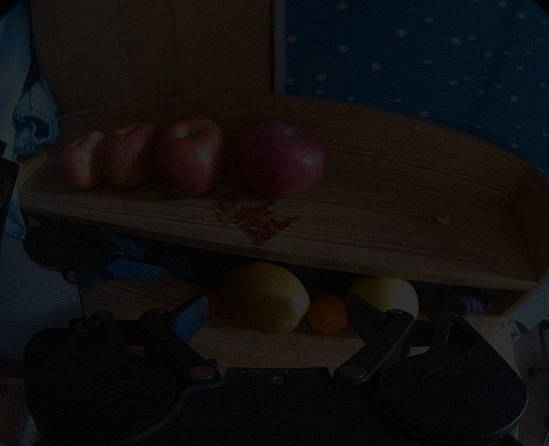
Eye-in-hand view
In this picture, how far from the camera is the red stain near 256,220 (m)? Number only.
0.197

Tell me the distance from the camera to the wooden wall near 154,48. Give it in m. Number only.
0.184

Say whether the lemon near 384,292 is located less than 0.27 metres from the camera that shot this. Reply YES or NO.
YES

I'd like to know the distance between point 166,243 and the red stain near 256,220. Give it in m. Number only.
0.083

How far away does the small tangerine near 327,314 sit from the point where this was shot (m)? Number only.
0.189

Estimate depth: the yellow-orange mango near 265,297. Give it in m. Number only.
0.179

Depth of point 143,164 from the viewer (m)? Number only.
0.201

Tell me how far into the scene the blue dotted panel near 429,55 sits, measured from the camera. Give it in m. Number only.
0.140

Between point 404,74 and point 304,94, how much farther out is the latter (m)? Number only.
0.039

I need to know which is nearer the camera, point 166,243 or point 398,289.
point 398,289

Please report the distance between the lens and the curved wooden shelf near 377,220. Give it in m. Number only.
0.198

